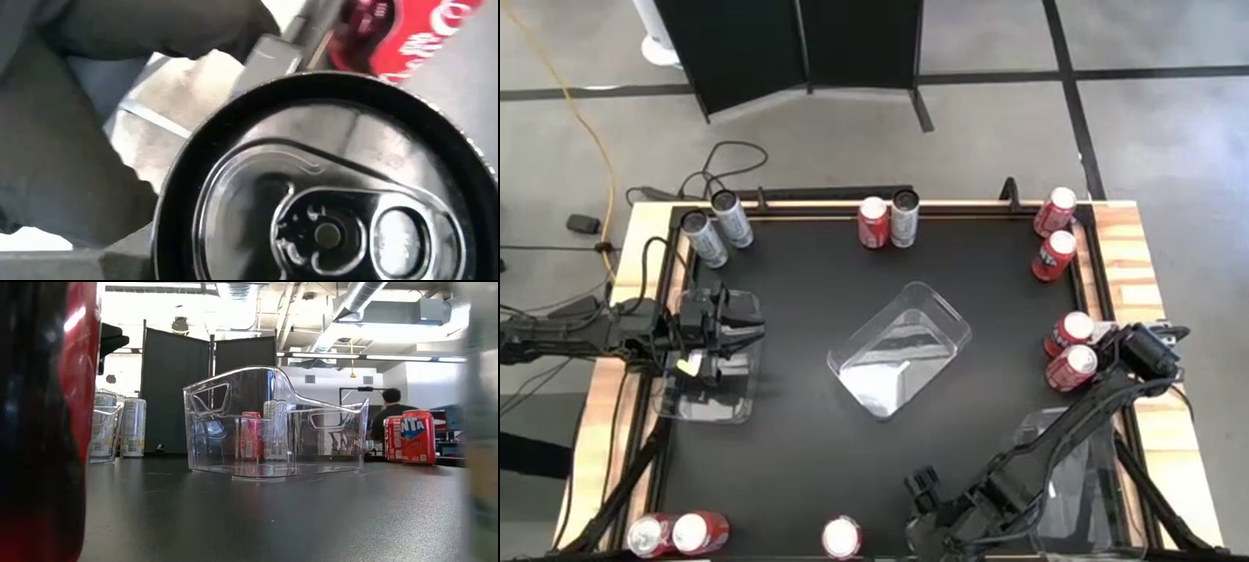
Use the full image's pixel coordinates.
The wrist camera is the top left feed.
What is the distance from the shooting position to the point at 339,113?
9.0 centimetres

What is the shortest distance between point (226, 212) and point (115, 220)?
424mm

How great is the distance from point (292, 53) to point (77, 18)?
0.467 meters

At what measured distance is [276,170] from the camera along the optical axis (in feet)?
0.279

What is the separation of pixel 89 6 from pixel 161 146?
60.2 centimetres

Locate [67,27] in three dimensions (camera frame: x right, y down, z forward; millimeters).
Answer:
(-295, -184, 489)

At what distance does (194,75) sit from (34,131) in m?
0.699

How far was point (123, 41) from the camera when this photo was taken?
20.78 inches

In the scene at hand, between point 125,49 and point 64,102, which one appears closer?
point 64,102

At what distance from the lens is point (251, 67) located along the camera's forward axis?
161mm

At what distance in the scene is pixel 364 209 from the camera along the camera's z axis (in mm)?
77

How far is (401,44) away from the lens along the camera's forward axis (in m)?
0.146

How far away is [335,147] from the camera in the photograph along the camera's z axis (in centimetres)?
8.6

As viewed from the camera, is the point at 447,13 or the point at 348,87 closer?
the point at 348,87

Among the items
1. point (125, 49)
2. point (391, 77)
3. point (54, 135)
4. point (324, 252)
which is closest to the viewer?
point (324, 252)

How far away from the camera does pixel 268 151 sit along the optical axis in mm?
87

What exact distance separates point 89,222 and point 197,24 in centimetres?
37.5

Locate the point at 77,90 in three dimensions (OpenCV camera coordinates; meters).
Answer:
(-0.281, -0.081, 0.489)

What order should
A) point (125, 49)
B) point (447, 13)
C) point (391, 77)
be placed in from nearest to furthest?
point (447, 13) < point (391, 77) < point (125, 49)

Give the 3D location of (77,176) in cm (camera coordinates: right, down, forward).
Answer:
(-24.6, 5.2, 43.0)

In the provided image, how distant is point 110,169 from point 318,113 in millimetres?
443

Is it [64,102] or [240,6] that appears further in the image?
[240,6]

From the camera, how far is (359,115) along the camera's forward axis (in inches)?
3.49
